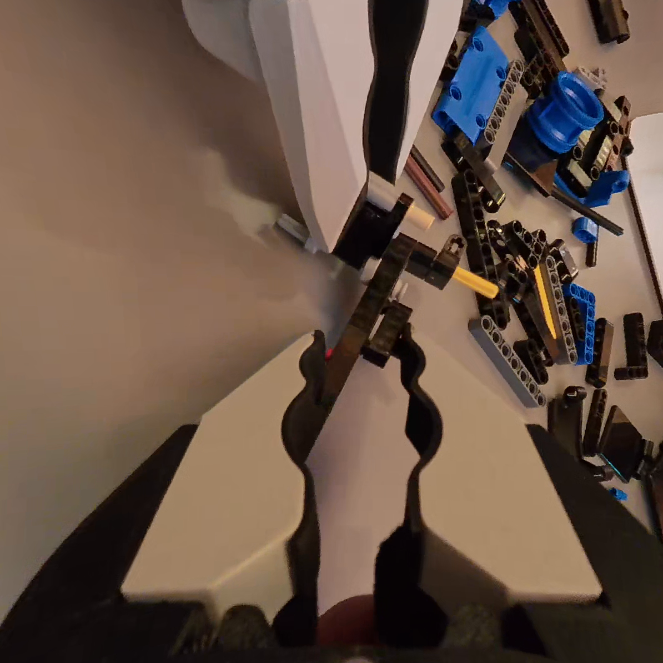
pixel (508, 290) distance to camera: 20.8 cm.
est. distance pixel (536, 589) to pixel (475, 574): 0.8 cm.
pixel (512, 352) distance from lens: 19.6 cm.
